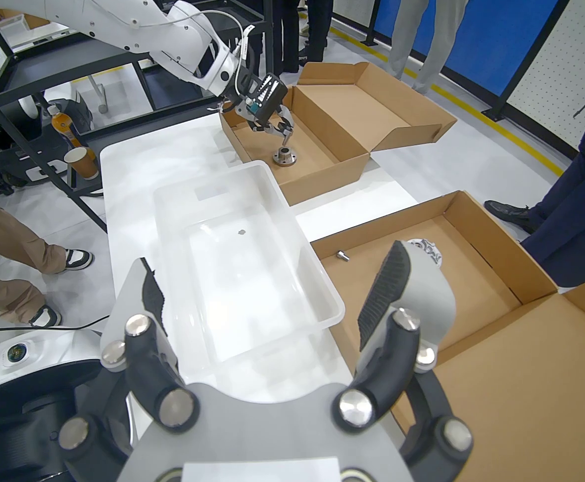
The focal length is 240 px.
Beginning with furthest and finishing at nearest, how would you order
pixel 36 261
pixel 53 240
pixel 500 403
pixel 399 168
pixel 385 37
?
pixel 385 37, pixel 399 168, pixel 53 240, pixel 36 261, pixel 500 403

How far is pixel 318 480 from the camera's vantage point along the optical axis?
0.047 m

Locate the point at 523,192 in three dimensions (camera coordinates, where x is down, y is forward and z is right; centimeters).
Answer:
(-29.4, 145.0, 143.5)

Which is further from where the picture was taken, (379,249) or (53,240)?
(53,240)

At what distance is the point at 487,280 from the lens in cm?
41.9

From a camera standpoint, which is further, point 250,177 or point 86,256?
point 86,256

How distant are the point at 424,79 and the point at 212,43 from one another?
1919mm

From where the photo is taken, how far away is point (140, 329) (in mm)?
74

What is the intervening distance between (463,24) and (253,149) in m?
2.345

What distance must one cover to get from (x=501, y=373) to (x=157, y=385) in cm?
37.5

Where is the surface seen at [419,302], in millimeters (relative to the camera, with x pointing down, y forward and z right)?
(21, 82, 42)

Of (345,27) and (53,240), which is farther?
(345,27)

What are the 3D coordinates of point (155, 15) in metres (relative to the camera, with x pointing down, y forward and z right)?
(-0.324, 0.297, -0.196)

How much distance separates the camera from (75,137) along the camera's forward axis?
712 millimetres

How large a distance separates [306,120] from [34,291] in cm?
120.7

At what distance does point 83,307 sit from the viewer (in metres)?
0.941

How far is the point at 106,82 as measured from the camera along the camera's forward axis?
1.873 metres

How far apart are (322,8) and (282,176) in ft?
6.774

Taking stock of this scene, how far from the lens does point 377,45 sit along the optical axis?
2417 millimetres

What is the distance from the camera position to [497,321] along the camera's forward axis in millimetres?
369

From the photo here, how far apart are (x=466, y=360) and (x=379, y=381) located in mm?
304

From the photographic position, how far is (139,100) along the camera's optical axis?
1.714 metres

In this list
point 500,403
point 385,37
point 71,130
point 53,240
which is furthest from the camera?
point 385,37
